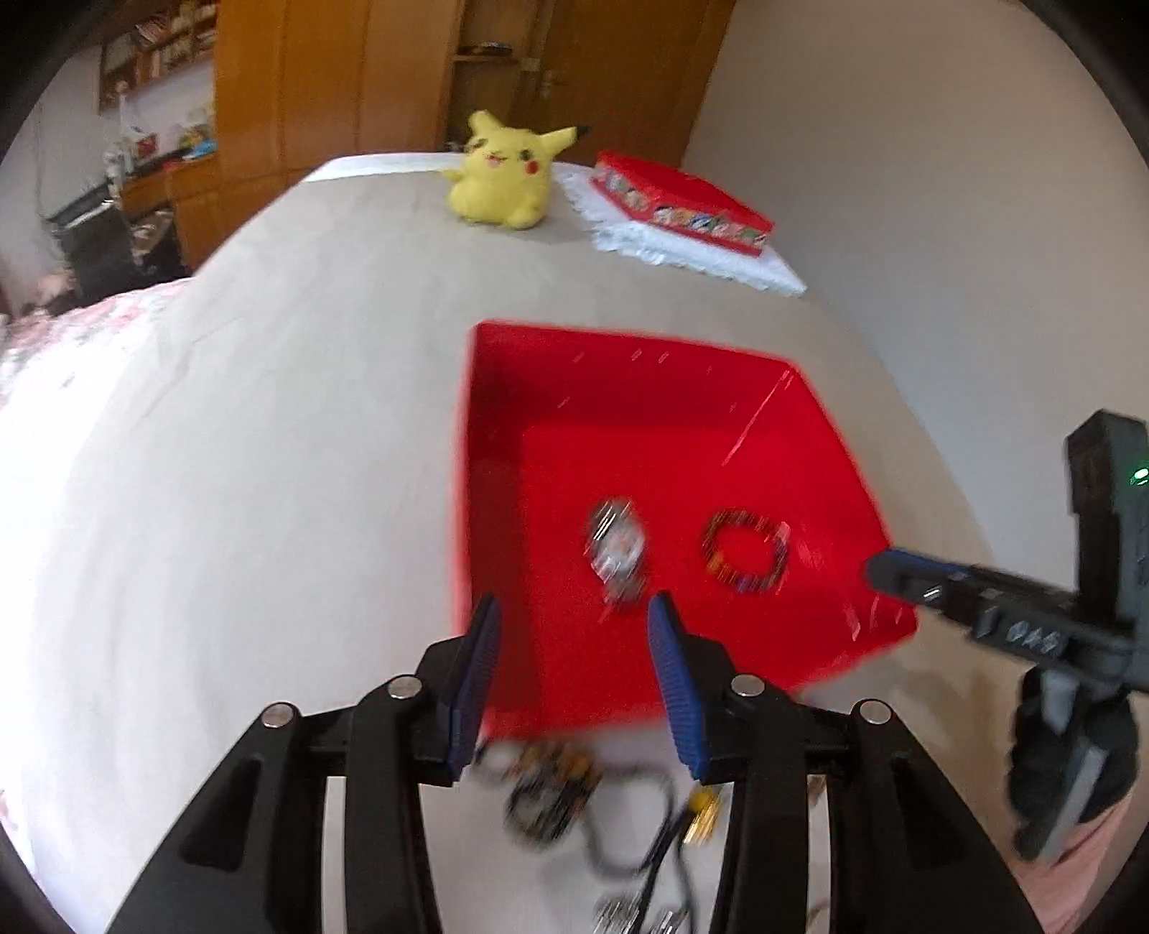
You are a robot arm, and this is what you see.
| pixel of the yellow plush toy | (503, 172) |
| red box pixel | (682, 201) |
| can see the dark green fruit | No |
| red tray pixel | (495, 431) |
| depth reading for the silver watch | 23.8cm |
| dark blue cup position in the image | Dark blue cup not found |
